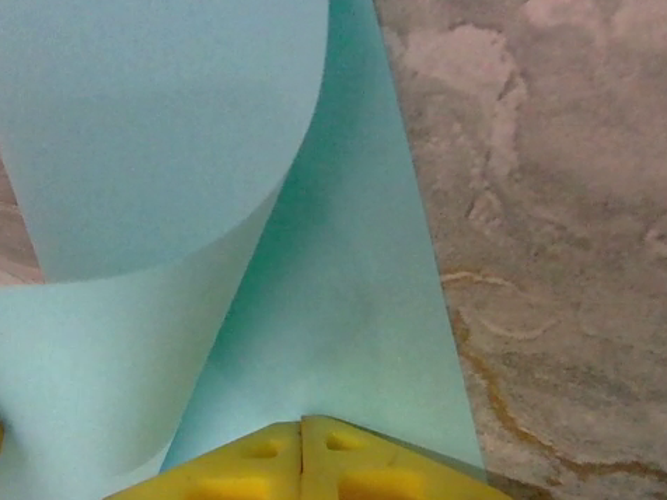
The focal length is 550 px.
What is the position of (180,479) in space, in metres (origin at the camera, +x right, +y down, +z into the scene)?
(-0.020, 0.030, 0.070)

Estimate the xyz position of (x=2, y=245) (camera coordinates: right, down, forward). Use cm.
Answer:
(-8.9, -0.1, 14.1)

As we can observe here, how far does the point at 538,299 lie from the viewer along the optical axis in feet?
0.215

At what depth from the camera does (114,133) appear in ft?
0.324

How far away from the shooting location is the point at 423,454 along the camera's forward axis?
0.082m

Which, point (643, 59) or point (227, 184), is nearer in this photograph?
point (643, 59)

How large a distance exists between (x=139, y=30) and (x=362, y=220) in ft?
0.162

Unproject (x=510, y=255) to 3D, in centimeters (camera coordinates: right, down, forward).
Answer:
(2.1, 0.1, 6.6)

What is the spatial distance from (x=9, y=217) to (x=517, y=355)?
125mm

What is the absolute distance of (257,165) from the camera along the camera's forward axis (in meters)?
0.082

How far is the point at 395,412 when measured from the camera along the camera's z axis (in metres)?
0.082

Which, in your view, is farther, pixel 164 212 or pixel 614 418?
pixel 164 212

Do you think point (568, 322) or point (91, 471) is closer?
point (568, 322)

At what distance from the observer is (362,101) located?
0.069 meters

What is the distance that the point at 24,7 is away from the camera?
0.103 metres

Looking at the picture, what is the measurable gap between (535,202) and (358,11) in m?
0.031

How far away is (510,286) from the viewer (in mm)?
67

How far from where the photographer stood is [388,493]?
7.3 cm

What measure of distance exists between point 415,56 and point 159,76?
4.5 centimetres

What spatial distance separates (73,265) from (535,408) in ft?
0.331
